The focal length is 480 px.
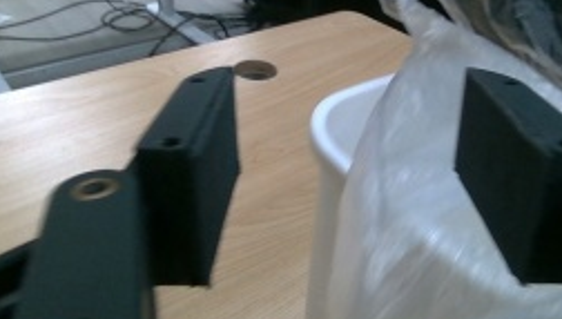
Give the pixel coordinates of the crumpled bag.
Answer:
(518, 21)

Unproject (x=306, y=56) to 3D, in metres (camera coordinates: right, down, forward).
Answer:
(0.032, -0.125, 0.580)

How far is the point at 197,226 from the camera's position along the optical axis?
0.082 m

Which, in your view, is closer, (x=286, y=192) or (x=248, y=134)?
(x=286, y=192)

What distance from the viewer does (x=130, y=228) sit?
6.7 centimetres

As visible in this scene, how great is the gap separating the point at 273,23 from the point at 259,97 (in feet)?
5.196

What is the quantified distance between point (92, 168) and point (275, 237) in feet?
0.517

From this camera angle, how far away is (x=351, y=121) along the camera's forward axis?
206 millimetres

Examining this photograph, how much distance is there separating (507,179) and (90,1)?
239.7 centimetres

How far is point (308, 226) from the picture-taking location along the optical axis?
0.357 metres

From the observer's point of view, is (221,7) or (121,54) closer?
(121,54)

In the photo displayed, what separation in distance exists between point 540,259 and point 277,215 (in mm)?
288

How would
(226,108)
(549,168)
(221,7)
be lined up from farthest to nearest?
(221,7) > (226,108) > (549,168)

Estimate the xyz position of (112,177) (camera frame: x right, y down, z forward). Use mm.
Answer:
(-26, 3, 78)

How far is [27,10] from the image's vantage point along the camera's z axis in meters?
2.065

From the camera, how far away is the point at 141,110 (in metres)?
0.460

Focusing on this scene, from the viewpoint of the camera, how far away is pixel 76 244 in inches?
2.56

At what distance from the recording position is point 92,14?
2081 millimetres
